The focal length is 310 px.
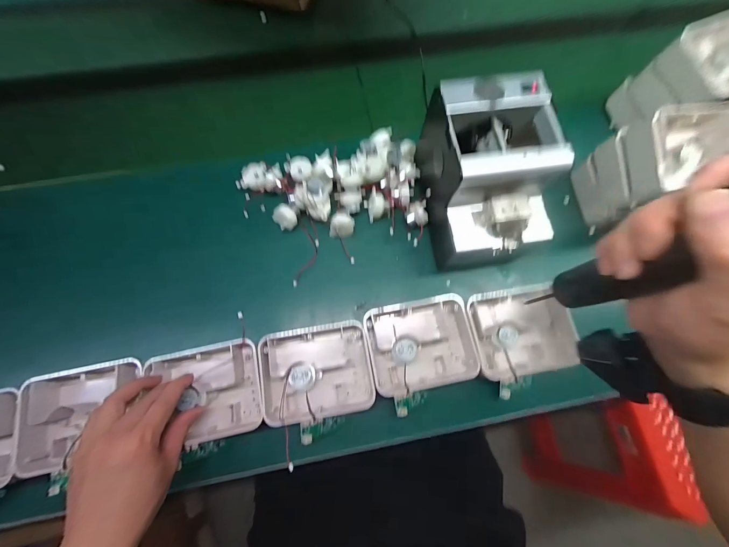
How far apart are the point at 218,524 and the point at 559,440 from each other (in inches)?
40.24

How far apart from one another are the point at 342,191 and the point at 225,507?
3.368 ft

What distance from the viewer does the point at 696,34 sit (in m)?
0.398

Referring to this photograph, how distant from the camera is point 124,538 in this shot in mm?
257

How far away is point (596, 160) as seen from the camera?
1.416 feet

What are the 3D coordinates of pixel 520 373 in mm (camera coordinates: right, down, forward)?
(192, 123, 380)

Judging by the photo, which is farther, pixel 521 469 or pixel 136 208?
pixel 521 469

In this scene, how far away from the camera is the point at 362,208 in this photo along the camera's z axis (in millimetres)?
452

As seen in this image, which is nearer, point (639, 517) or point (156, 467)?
point (156, 467)

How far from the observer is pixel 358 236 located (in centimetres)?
44.3

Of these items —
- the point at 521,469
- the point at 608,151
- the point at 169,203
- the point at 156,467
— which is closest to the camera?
the point at 156,467

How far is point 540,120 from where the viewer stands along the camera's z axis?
358 millimetres

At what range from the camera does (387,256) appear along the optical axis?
0.455 metres

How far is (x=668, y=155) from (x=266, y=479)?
2.358 feet

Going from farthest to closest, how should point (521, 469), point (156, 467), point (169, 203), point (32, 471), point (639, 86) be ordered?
1. point (521, 469)
2. point (169, 203)
3. point (639, 86)
4. point (32, 471)
5. point (156, 467)

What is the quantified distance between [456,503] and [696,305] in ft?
1.333

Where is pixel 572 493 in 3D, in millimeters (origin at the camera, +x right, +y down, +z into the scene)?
(578, 610, 859)

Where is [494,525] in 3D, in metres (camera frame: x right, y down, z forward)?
(0.174, 0.336, 0.414)

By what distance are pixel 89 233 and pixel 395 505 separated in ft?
2.246

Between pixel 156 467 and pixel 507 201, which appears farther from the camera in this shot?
pixel 507 201

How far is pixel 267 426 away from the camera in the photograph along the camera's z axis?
0.345m

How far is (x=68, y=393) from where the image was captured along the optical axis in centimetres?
37.5

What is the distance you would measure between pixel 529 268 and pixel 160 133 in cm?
85.0
